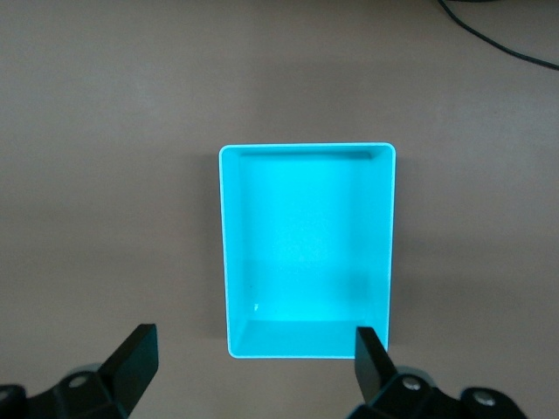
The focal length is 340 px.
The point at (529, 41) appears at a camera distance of 51.4 cm.
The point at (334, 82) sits 53.7 cm from the camera.
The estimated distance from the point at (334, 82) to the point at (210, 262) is 36.6 cm.
